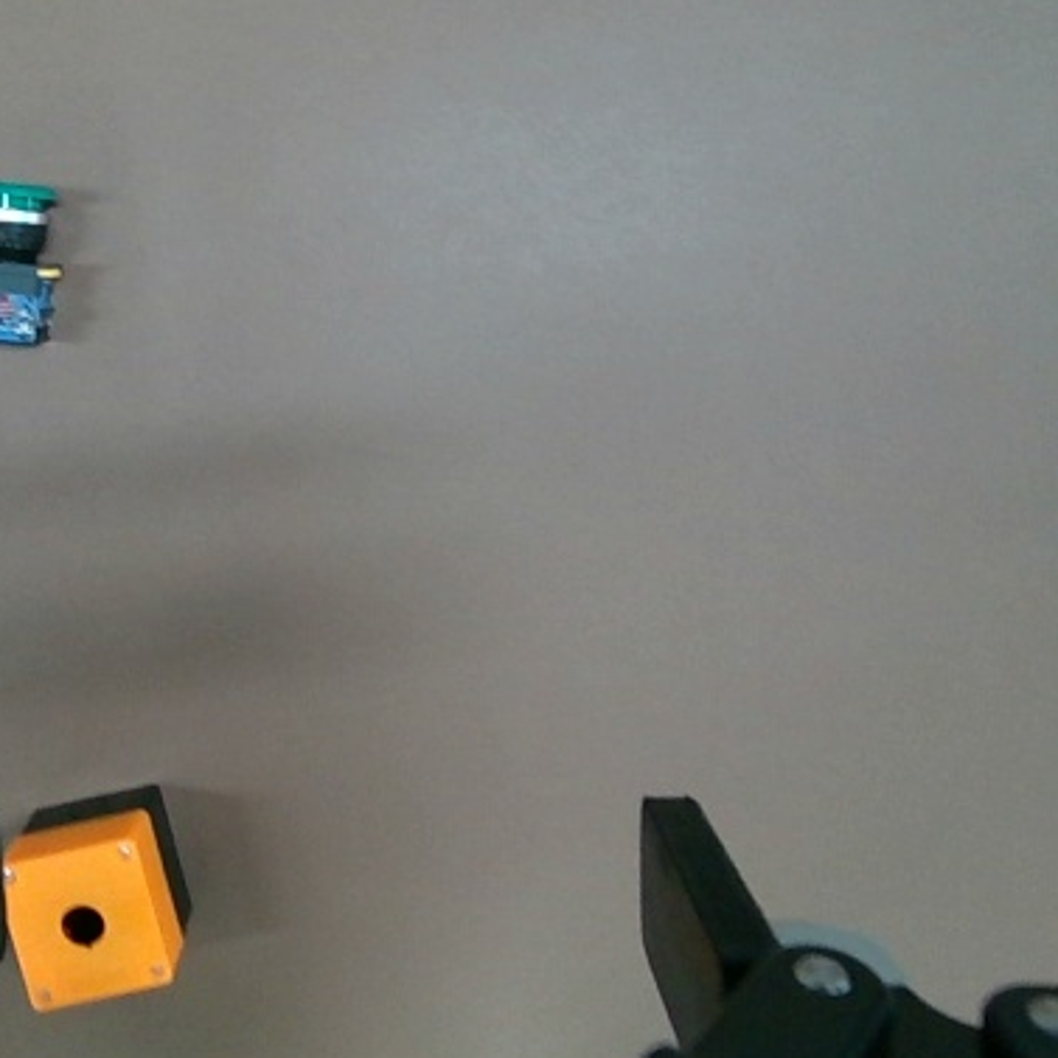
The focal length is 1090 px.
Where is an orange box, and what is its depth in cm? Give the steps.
Position in the image: (94, 899)
Edge pixels: (70, 821), (112, 998)
Apparent size = √((112 - 70)² + (998 - 821)²) = 182 px
Real size ≈ 8.9 cm
Distance = focal length × real size / apparent size = 1090 × 8.9 / 182 = 53.3 cm
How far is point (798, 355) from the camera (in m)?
0.560
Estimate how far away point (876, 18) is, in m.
0.538
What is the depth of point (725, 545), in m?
0.573
